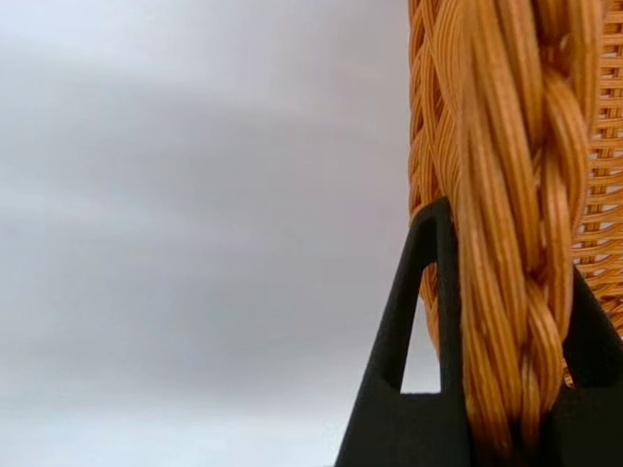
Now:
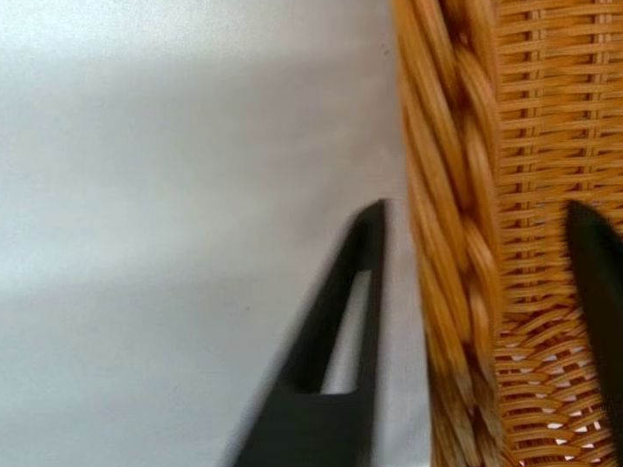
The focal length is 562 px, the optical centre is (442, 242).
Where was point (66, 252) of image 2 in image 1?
[260, 85]
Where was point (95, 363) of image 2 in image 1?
[247, 170]
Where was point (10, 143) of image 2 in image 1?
[257, 4]
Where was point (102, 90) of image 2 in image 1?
out of view
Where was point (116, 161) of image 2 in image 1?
[309, 36]
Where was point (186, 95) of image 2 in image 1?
[362, 9]
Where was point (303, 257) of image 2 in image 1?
[394, 143]
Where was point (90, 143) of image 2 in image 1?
[299, 20]
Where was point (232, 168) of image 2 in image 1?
[372, 66]
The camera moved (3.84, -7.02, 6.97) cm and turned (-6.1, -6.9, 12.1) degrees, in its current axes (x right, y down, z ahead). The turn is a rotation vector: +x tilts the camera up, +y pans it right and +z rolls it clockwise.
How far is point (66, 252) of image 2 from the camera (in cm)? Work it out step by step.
Match in image 1: (260, 85)
Lens distortion: small
Corrected for the turn = (260, 85) rotated by (6.1, 6.9, -12.1) degrees = (293, 61)
Disparity in x = 293 - 66 = 227 px
Pixels from centre = 293 - 442 = -149 px
Depth = (focal length × move right - pixels from centre × move ahead) / disparity = (562 × 3.84 - (-149) × 6.97) / 227 = (2158.08 - (-1038.53)) / 227 = 3196.61 / 227 = 14.1 cm
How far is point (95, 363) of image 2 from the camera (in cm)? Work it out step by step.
Match in image 1: (247, 170)
Lens distortion: small
Corrected for the turn = (247, 170) rotated by (6.1, 6.9, -12.1) degrees = (301, 147)
Disparity in y = 147 - 363 = -216 px
Pixels from centre = 147 - 242 = -95 px
Depth = (focal length × move down - pixels from centre × move ahead) / disparity = (562 × (-7.02) - (-95) × 6.97) / (-216) = (-3945.24 - (-662.15)) / (-216) = -3283.09 / (-216) = 15.2 cm
